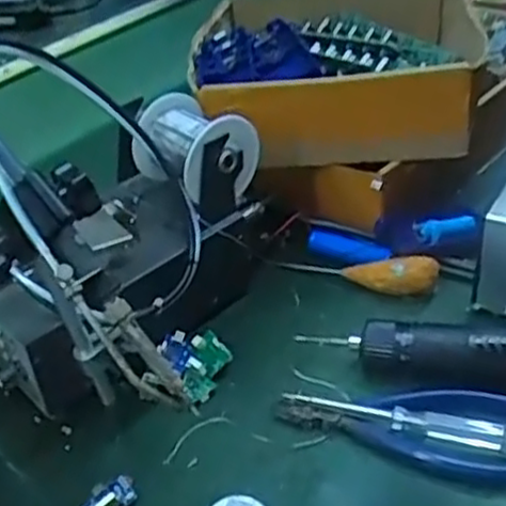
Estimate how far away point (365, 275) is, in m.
0.55
